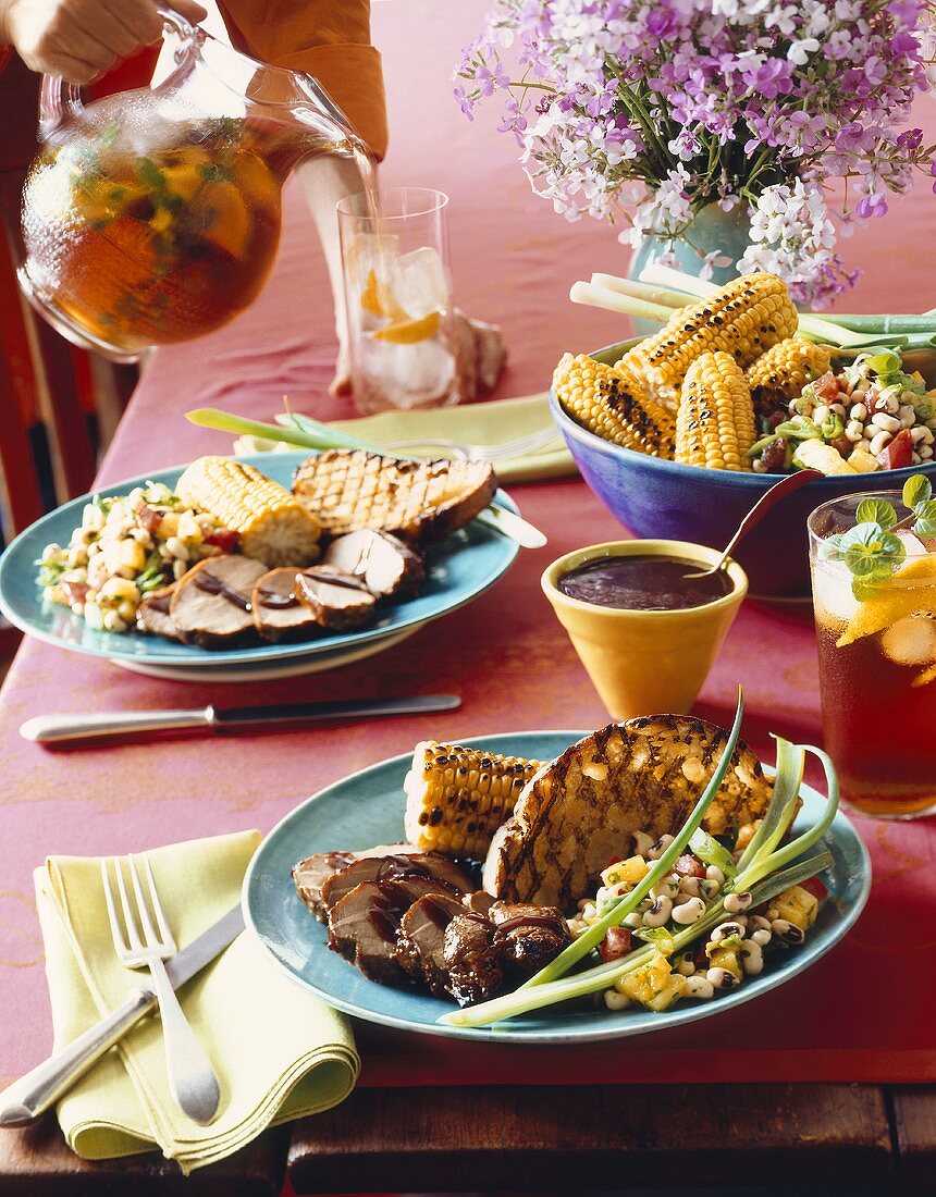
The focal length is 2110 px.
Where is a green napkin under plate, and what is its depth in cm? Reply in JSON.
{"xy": [217, 1003], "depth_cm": 88.7}
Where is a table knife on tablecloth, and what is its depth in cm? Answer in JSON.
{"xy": [224, 716], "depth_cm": 111.0}
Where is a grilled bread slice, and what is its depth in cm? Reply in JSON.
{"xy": [615, 805], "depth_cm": 91.3}
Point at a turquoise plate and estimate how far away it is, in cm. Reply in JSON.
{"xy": [416, 1009], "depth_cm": 84.3}
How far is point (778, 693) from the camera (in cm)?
110.0
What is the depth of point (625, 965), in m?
0.835
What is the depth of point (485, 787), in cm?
93.3
